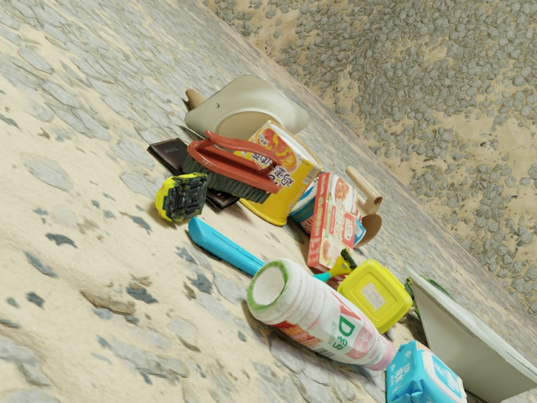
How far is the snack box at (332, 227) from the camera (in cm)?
93.9
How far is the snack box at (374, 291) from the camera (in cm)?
87.4
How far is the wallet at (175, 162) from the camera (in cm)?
82.3
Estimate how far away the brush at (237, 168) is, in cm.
80.6
